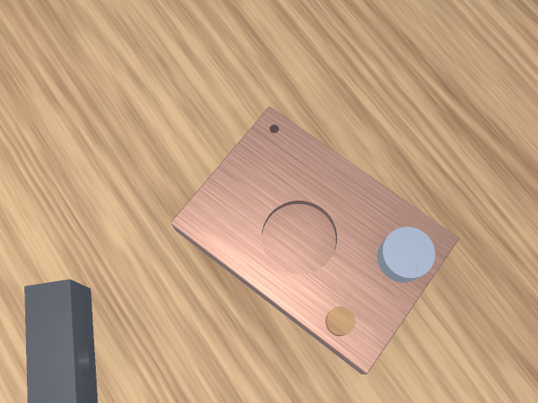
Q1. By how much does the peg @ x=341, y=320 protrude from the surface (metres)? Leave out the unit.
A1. 0.009

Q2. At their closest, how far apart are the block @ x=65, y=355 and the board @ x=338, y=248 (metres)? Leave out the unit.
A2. 0.059

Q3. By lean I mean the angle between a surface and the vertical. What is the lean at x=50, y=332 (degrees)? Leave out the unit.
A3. 90

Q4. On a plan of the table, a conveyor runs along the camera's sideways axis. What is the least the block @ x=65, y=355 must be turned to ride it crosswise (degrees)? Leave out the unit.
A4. 9

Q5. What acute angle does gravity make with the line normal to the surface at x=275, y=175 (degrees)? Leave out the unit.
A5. 0

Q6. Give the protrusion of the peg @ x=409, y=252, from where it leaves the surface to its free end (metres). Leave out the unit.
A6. 0.016

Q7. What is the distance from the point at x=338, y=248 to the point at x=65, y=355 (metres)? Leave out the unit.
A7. 0.153

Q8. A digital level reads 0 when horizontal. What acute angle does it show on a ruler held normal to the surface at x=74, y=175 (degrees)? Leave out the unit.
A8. 90

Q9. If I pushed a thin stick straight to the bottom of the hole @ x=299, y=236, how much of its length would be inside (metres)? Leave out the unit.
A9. 0.007

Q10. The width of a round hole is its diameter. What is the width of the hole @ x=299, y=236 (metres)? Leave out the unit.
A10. 0.043

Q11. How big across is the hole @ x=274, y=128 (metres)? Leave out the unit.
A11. 0.006

